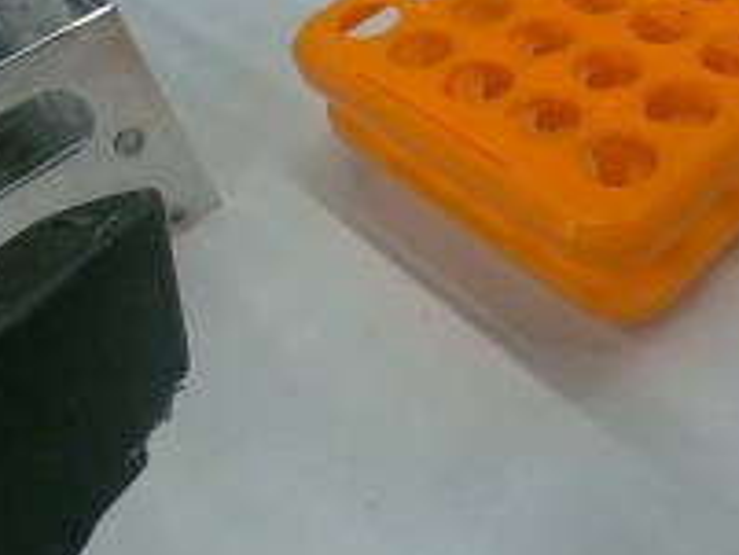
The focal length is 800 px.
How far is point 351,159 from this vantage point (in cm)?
26.2

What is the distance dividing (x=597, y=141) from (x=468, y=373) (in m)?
0.067

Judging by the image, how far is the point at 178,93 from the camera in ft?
1.007

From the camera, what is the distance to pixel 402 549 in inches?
7.03

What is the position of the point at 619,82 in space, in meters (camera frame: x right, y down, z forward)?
(0.063, -0.049, 0.192)

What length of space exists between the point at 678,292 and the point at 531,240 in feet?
0.122

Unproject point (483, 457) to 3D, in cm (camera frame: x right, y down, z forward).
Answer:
(2.7, 4.2, 18.7)

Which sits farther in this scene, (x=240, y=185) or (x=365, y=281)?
(x=240, y=185)

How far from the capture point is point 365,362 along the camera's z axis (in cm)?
21.2

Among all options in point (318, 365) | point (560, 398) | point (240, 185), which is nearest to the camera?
point (560, 398)

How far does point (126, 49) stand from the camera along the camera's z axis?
21.6cm

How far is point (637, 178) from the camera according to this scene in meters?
0.171

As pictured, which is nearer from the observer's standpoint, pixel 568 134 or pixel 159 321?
pixel 159 321

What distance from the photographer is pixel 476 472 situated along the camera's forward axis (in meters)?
0.185

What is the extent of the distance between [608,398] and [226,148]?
15.7 cm

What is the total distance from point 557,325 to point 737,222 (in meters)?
0.052

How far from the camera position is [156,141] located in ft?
0.775

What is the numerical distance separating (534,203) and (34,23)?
0.429ft

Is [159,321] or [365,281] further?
[365,281]

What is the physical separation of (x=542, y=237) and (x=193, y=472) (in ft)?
0.333

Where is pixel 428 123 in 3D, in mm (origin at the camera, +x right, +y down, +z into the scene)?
(14, -37, 192)

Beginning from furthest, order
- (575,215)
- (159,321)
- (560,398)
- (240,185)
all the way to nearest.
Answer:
(240,185)
(560,398)
(575,215)
(159,321)

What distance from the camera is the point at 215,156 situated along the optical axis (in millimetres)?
279
